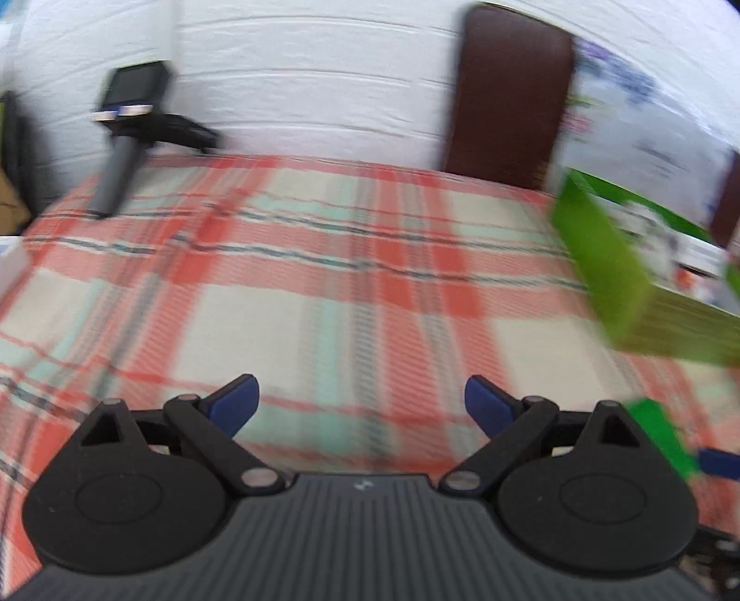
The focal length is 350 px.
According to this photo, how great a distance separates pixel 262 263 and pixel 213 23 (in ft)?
1.156

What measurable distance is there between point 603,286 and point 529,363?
0.112 m

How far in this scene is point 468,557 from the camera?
41mm

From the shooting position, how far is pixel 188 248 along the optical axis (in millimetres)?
243

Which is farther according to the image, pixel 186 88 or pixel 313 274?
pixel 186 88

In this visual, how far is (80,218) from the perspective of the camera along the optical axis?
0.882 ft

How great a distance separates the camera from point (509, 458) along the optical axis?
6.6 cm

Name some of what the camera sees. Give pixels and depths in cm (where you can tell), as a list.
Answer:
- small green box [661, 434]
- big green box [615, 277]: 22.0 cm

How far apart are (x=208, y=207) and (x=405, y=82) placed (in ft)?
0.954

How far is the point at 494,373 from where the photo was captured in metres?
0.196

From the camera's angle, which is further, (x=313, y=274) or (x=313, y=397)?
(x=313, y=274)

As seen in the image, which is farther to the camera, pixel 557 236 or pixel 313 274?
pixel 557 236

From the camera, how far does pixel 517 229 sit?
1.088 feet

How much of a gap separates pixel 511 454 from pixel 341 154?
1.463 feet

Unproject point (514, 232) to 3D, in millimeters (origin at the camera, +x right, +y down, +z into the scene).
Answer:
(156, -67, 324)

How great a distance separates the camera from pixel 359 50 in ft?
1.144

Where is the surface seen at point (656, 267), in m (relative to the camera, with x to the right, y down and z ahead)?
(0.271, -0.028, 0.229)

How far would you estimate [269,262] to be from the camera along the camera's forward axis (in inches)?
9.58
